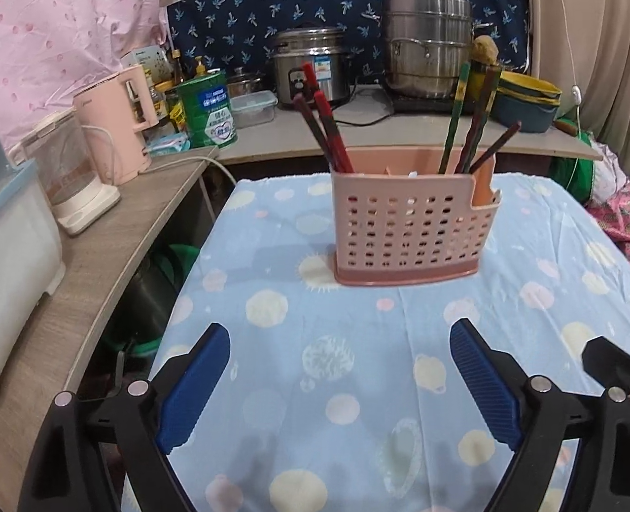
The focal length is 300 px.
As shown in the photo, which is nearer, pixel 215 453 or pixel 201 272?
pixel 215 453

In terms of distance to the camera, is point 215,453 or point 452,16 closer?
point 215,453

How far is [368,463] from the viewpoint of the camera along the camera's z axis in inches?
8.23

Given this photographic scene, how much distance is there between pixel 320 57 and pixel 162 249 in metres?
0.68

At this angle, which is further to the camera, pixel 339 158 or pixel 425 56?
pixel 425 56

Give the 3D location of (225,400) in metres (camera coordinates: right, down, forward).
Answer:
(-0.089, 0.141, 0.264)

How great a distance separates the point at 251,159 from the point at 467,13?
0.72m

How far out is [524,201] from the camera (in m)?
0.45

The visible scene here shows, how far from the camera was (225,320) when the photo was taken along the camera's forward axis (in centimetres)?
33.2

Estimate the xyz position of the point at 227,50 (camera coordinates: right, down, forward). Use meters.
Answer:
(-0.373, -0.817, 0.979)

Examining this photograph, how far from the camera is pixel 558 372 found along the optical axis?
0.738 ft

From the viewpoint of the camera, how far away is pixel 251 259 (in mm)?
401

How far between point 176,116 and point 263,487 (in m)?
0.98

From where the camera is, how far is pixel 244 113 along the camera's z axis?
76.6 cm

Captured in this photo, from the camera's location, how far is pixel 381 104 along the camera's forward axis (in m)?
0.85

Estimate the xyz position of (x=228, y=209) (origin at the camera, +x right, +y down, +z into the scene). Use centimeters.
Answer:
(-14.9, -7.8, 50.3)

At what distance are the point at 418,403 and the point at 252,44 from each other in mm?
1251

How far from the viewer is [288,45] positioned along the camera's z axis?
0.74 meters

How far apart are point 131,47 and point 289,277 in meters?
1.08

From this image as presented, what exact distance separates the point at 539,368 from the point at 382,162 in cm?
28.2

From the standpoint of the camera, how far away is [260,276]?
0.38 metres

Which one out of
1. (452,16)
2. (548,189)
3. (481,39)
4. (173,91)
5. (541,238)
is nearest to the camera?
(541,238)

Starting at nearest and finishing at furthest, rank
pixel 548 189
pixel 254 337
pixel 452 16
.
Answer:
pixel 254 337 < pixel 548 189 < pixel 452 16
